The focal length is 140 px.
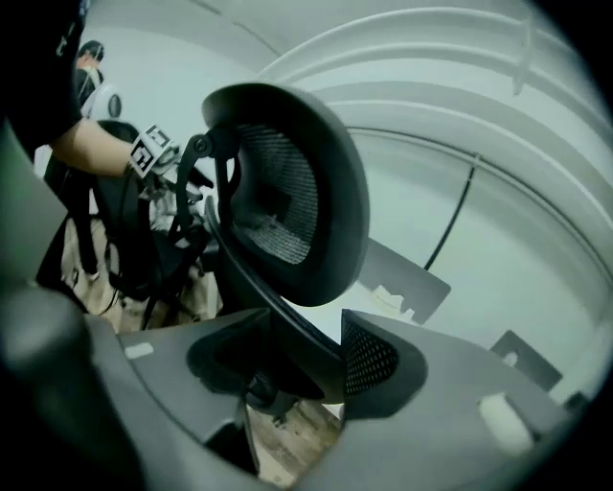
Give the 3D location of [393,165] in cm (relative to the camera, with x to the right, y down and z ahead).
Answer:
(60.9, -54.5, 87.3)

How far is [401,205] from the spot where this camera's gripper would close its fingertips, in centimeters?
101.5

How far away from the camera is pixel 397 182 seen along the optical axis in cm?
85.9

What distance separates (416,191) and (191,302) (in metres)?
1.877

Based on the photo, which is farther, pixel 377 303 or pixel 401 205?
pixel 401 205

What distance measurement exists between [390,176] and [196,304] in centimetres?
179.2

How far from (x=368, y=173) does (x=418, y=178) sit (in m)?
0.367

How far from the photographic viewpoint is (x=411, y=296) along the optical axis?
1.862 ft

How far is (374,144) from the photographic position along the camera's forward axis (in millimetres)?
950

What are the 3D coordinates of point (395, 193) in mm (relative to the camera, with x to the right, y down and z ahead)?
(597, -334, 875)

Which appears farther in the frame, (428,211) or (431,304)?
(428,211)

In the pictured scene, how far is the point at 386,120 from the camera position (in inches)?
30.57

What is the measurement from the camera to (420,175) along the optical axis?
75.2 centimetres

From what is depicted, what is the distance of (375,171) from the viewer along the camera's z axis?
96.2 centimetres

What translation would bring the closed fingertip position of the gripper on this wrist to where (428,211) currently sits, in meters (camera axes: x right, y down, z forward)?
(0.756, -0.243, 0.628)

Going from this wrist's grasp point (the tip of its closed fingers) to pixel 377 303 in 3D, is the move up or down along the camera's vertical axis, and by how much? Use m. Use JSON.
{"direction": "down", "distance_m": 0.239}

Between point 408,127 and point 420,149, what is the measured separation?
0.573 ft

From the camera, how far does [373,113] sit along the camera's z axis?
78.9cm

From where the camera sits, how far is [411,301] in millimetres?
566

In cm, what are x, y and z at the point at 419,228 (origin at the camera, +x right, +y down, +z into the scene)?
(69.8, -8.4, 77.5)

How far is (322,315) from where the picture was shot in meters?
0.545

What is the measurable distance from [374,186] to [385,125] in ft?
1.612

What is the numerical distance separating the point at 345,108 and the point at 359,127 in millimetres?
201
